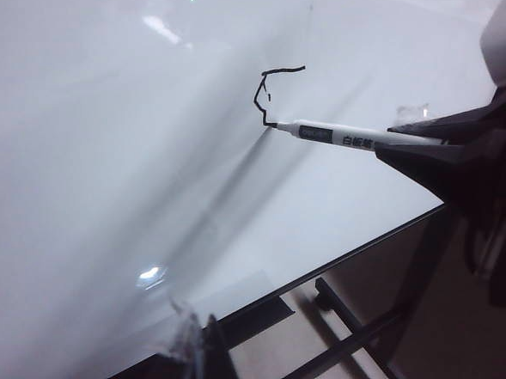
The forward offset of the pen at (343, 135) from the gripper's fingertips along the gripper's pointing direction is 19.4 cm.
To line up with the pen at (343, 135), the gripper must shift right.
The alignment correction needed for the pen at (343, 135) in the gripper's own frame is 8.2 cm right and 3.2 cm down.
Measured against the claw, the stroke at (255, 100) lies right.
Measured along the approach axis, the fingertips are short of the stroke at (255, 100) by 22.9 cm.
